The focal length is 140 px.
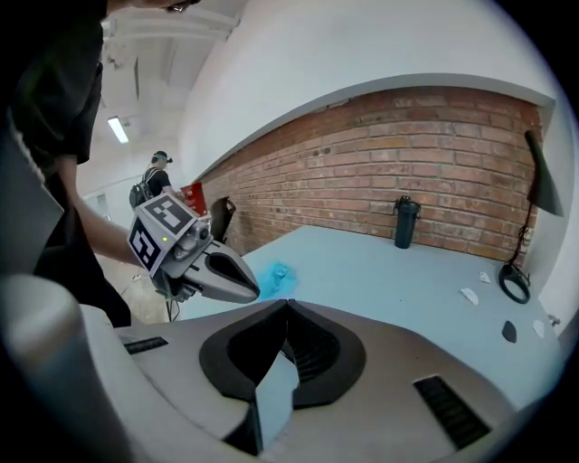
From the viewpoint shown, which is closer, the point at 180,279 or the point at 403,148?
the point at 180,279

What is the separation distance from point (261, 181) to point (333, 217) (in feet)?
2.160

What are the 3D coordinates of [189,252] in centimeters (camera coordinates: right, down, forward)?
(-13.0, 2.8, 15.1)

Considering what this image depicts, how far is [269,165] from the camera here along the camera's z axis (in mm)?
947

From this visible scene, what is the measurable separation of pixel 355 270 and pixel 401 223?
27.6cm

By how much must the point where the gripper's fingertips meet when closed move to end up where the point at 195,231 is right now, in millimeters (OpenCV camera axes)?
(-121, -53, 58)

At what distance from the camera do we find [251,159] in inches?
41.51

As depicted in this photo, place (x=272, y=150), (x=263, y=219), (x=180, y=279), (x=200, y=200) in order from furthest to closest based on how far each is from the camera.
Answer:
(x=200, y=200)
(x=263, y=219)
(x=272, y=150)
(x=180, y=279)

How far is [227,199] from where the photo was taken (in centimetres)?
114.8

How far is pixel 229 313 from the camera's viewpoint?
0.263 feet

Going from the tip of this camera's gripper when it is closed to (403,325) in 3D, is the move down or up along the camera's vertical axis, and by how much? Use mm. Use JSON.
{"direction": "down", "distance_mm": 151}

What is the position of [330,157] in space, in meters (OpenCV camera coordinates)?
(0.208, -0.376, 0.632)

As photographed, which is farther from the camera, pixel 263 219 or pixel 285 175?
pixel 263 219

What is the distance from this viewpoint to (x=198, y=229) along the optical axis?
166 mm

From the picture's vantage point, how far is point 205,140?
1333 millimetres

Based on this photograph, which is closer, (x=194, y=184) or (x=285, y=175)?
(x=285, y=175)

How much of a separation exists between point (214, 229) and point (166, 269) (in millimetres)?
1054

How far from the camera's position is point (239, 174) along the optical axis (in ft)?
4.150

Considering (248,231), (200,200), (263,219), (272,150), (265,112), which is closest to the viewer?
(265,112)

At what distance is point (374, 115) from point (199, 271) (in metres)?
0.772

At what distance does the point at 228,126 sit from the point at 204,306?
1287 mm

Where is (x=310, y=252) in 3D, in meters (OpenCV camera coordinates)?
(0.087, 0.090, 0.561)

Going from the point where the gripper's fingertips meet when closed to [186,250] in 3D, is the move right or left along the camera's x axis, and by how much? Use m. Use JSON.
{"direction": "left", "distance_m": 0.123}

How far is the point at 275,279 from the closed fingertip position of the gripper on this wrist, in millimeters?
300

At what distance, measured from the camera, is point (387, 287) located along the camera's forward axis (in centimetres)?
31.9

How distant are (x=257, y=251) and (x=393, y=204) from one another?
65.0 centimetres

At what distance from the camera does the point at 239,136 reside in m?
0.868
